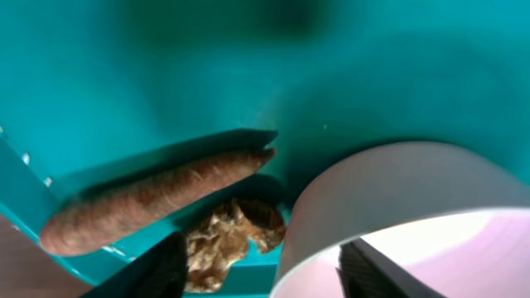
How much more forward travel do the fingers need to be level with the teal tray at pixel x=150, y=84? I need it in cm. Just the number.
3
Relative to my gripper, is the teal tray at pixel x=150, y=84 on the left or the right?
left
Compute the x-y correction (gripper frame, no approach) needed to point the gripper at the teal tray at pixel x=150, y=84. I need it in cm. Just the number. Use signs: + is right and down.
(-4, -5)
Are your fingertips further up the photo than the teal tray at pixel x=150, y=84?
no
